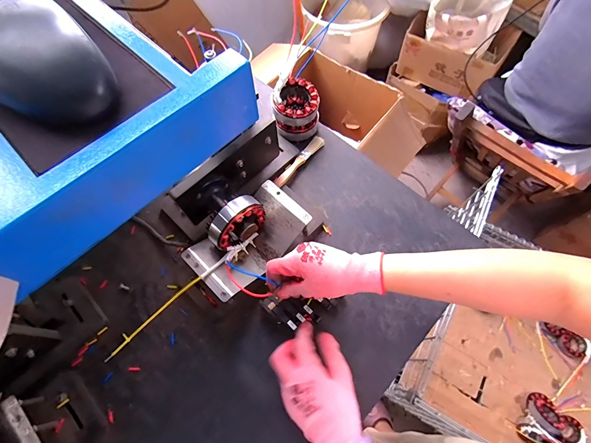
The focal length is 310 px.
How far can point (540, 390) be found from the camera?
3.182 ft

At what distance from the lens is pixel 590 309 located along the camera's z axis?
0.262m

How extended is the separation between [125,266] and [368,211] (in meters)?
0.420

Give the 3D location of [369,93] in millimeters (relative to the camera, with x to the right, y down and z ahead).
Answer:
(268, -467, 1109)

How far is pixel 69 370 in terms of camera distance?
432mm

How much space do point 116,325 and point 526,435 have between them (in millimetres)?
1135

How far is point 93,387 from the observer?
42.7cm

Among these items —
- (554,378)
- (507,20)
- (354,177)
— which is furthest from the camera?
(507,20)

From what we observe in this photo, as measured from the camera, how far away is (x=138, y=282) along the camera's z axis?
488mm

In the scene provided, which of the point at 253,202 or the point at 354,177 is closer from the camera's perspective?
the point at 253,202

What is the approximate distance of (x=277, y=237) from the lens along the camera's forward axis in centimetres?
47.9

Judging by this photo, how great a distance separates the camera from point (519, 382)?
3.225ft

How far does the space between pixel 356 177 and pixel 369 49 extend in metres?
1.051

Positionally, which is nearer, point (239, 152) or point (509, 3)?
point (239, 152)

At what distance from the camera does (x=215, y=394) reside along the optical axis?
1.397 ft

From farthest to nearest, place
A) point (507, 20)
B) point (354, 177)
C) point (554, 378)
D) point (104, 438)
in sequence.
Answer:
point (507, 20)
point (554, 378)
point (354, 177)
point (104, 438)

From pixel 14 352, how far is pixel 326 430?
1.227 ft

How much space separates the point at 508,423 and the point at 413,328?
2.657 feet

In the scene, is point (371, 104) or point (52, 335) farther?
point (371, 104)

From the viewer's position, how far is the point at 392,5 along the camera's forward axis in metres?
1.245

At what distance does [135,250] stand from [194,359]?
20.4 cm

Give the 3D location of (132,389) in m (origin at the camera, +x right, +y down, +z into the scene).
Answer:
(-0.230, 0.237, 0.429)

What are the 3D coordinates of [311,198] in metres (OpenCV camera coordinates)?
(0.029, -0.041, 0.551)
